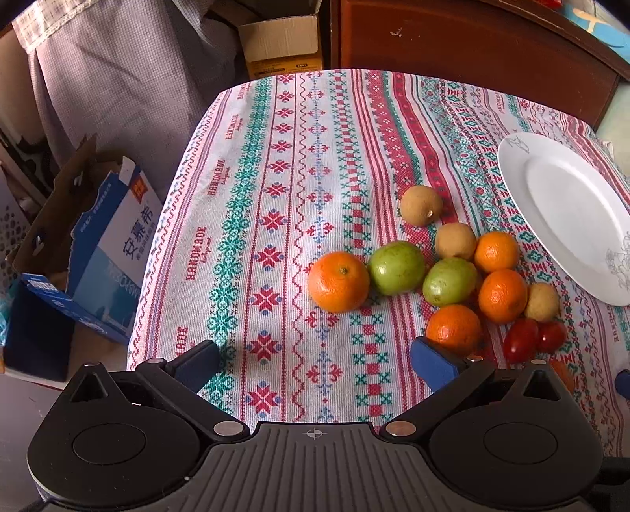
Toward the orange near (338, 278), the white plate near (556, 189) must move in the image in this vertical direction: down.
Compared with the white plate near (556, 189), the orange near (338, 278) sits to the left in the photo.
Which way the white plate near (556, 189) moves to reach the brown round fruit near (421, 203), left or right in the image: left.
